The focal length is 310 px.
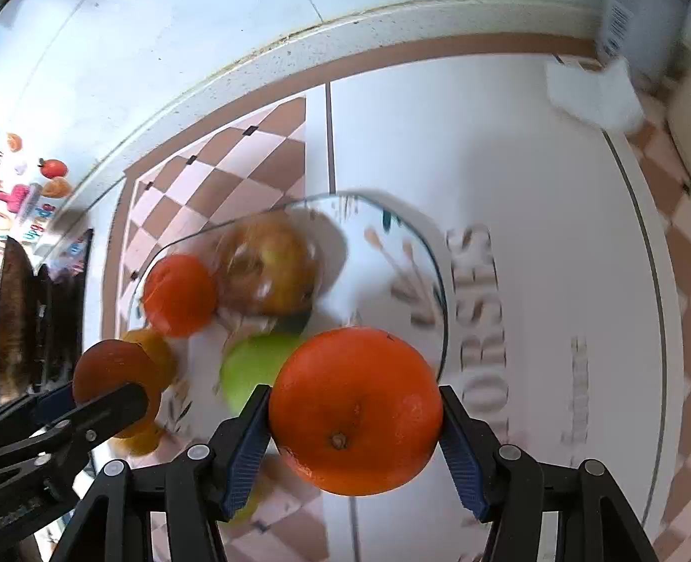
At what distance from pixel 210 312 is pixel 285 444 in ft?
0.490

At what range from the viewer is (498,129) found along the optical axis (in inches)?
7.42

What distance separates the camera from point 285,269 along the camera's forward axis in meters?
0.154

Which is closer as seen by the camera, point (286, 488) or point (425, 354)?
point (425, 354)

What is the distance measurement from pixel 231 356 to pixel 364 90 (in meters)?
0.237

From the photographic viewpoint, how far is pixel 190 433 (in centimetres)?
19.2

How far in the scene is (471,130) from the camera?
0.195 metres

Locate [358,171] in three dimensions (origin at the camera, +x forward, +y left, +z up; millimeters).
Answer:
(219, -9, 81)

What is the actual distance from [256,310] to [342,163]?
132 millimetres

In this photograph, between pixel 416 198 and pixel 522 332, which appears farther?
pixel 416 198

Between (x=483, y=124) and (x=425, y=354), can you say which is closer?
(x=425, y=354)

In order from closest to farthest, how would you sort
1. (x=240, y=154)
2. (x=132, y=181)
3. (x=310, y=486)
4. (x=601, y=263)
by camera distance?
(x=601, y=263), (x=310, y=486), (x=240, y=154), (x=132, y=181)

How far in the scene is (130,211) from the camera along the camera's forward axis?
331mm

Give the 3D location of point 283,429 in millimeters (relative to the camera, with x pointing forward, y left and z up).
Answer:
(89, 20, -47)

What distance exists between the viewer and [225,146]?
0.281m

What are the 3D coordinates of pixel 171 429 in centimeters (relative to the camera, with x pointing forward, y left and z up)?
(19.9, 14.3, -11.6)

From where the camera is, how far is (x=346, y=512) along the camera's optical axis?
0.552 ft

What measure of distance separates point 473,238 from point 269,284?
12.4 cm

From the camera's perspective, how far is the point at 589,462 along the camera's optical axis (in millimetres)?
54

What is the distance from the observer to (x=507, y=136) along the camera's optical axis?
18.5cm

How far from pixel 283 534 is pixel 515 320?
232 millimetres

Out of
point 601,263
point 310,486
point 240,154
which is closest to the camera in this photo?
point 601,263

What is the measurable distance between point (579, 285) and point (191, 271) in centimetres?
25.7
